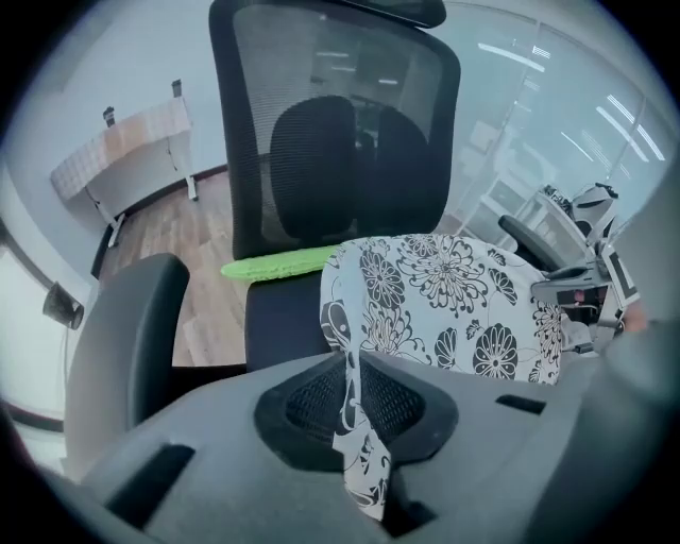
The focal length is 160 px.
[request] distance from camera to the spot at pixel [256, 142], in centimeters?
[reply] about 16.3 centimetres
[request] The backrest @ [334, 139] — depth, in centimeters? Not visible? Then just say absent.
[reply] about 20.5 centimetres
[request] What's the z-distance of the spot at pixel [480, 213] from the camera, in centimeters?
[reply] about 127.3 centimetres
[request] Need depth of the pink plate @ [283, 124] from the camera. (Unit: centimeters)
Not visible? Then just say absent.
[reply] absent
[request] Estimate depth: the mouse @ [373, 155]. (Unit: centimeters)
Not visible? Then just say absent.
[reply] absent
